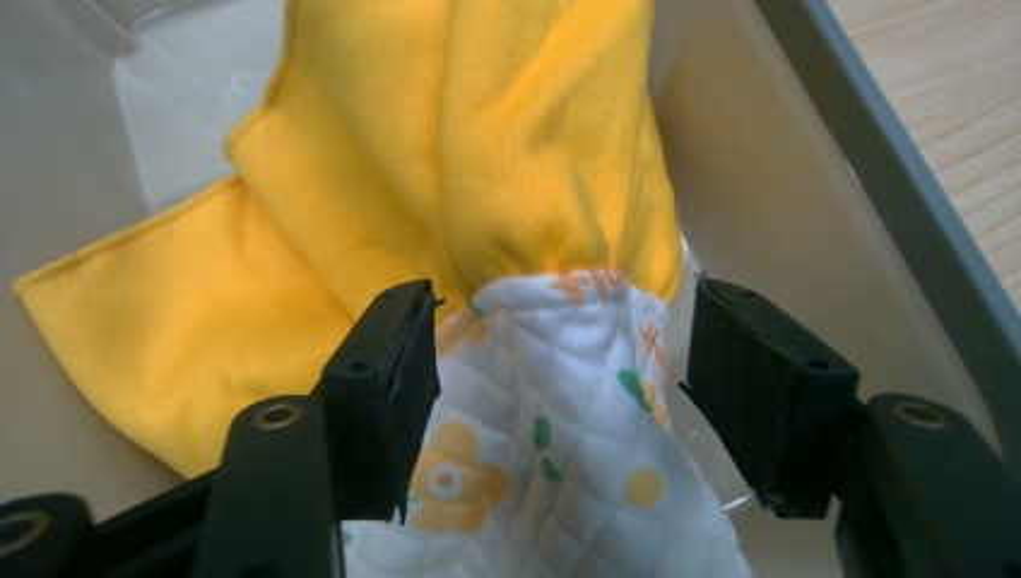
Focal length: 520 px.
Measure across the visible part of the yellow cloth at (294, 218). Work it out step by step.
Real size ≈ 14.7 cm
Opposite edges: (34, 315), (644, 89)
Size in the image = √((644 − 34)² + (315 − 89)²) = 651 px
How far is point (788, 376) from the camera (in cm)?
7.1
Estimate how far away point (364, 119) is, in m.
0.11
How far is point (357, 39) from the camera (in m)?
0.10
